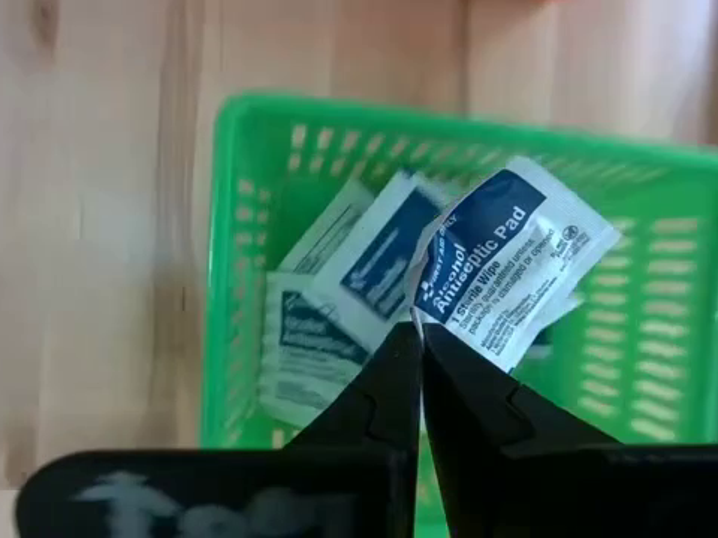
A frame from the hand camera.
Q: In this image, is the surface at (651, 172) over 200mm away from the camera?
(1) No
(2) Yes
A: (1) No
Q: For the surface at (416, 272) and the surface at (14, 413), whose distance to the camera is larger?
(1) the surface at (14, 413)
(2) the surface at (416, 272)
A: (1) the surface at (14, 413)
Q: Could you estimate how far the wipe packet at (515, 262) is from the camera?
(1) 297mm
(2) 138mm
(3) 202mm
A: (2) 138mm
Q: Give an estimate of the distance between the wipe packet at (515, 262) and the surface at (618, 419).
(1) 22mm
(2) 85mm
(3) 54mm
(4) 34mm
A: (2) 85mm
Q: Range to the surface at (661, 281)?
(1) 299mm
(2) 161mm
A: (2) 161mm
Q: Q: distance between the surface at (661, 281) and the surface at (409, 416)?
(1) 70mm
(2) 36mm
(3) 264mm
(4) 136mm
A: (4) 136mm
Q: What is the depth value of the surface at (618, 419)?
(1) 175mm
(2) 266mm
(3) 406mm
A: (1) 175mm
Q: What's the spatial distance between the surface at (211, 148) and the surface at (14, 413)?
(1) 109mm
(2) 176mm
A: (1) 109mm
